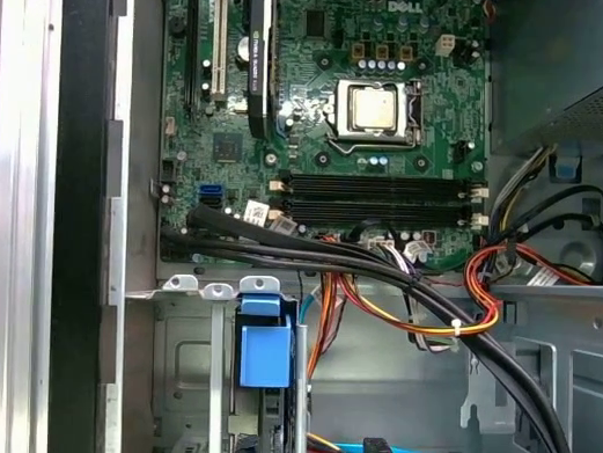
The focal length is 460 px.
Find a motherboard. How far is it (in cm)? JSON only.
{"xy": [323, 110], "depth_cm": 34.4}
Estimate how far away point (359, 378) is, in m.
0.357
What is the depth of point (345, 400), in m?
0.356
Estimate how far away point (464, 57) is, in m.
0.348
